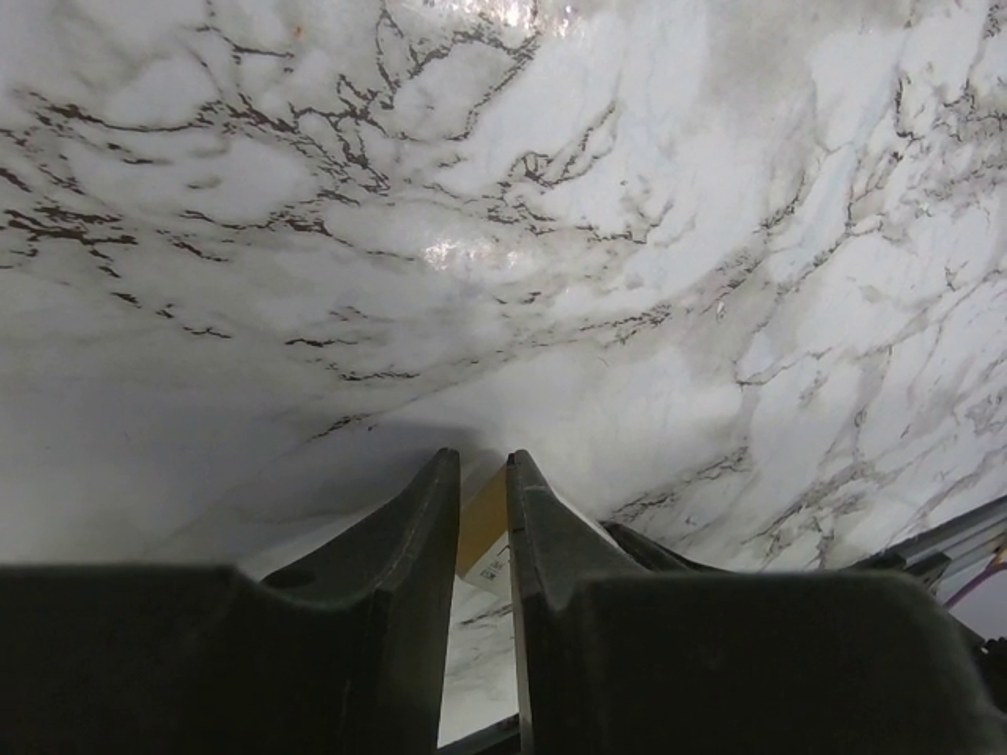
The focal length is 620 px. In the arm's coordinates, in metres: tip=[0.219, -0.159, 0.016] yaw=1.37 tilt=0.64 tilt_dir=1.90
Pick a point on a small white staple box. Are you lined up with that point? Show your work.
Small white staple box: at (482, 524)
Where the gripper would land if it went straight down: (468, 449)
Error right in the picture ≈ -0.003 m
Error up in the picture ≈ -0.015 m
Picture right, in the arm's axes = (cos(yaw), sin(yaw)) = (cos(1.37), sin(1.37)) = (0.199, 0.980)
Picture up, in the arm's axes = (-sin(yaw), cos(yaw)) = (-0.980, 0.199)
Move = error right * picture right + error up * picture up = -0.003 * (0.199, 0.980) + (-0.015) * (-0.980, 0.199) = (0.014, -0.006) m
New position = tip + move = (0.219, -0.159) + (0.014, -0.006) = (0.233, -0.165) m
Distance to move = sqrt(0.014^2 + (-0.006)^2) = 0.015 m
Lined up (within 0.02 m)? 0.015 < 0.02, so yes
